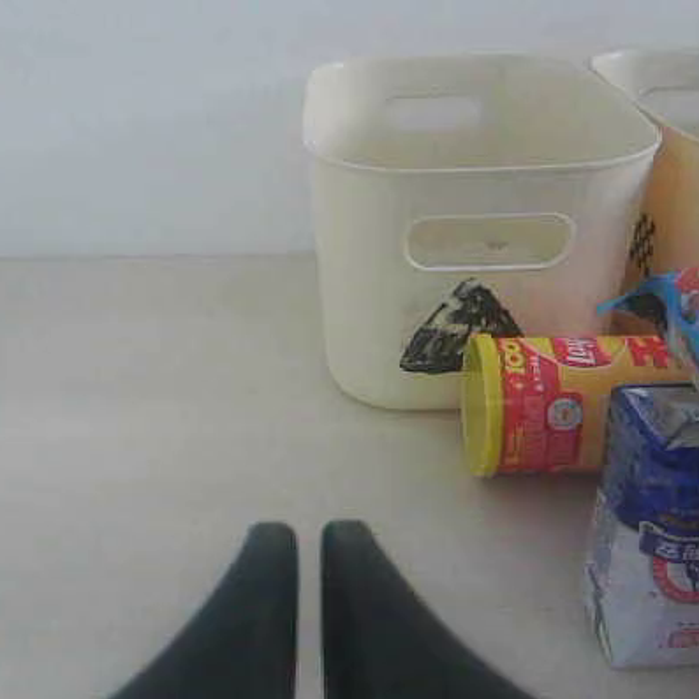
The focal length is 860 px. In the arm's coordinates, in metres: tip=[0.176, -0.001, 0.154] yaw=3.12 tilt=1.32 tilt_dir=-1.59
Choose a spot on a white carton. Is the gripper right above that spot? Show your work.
White carton: pixel (673, 529)
Where the gripper would land: below the image
Gap right in the image: about 0.125 m
Gap up in the image: about 0.143 m
Image right, in the arm's axes = (cos(yaw), sin(yaw)) = (cos(3.12), sin(3.12)) = (-1.000, 0.022)
Image up, in the arm's axes = (-sin(yaw), cos(yaw)) = (-0.022, -1.000)
Move = gap right * image right + gap up * image up = 0.125 * (-1.000, 0.022) + 0.143 * (-0.022, -1.000) = (-0.128, -0.140) m
Goal = tip + move = (0.176, -0.001) + (-0.128, -0.140) = (0.048, -0.141) m
Distance to move = sqrt((-0.128)^2 + (-0.140)^2) = 0.190 m
Lined up (within 0.02 m)? 0.190 >= 0.02, so no
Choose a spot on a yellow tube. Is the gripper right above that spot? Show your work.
Yellow tube: pixel (569, 400)
Where the gripper would land: below the image
Gap right in the image: about 0.117 m
Gap up in the image: about 0.246 m
Image right, in the arm's axes = (cos(yaw), sin(yaw)) = (cos(3.12), sin(3.12)) = (-1.000, 0.022)
Image up, in the arm's axes = (-sin(yaw), cos(yaw)) = (-0.022, -1.000)
Move = gap right * image right + gap up * image up = 0.117 * (-1.000, 0.022) + 0.246 * (-0.022, -1.000) = (-0.122, -0.243) m
Goal = tip + move = (0.176, -0.001) + (-0.122, -0.243) = (0.054, -0.244) m
Distance to move = sqrt((-0.122)^2 + (-0.243)^2) = 0.272 m
Lined up (within 0.02 m)? 0.272 >= 0.02, so no
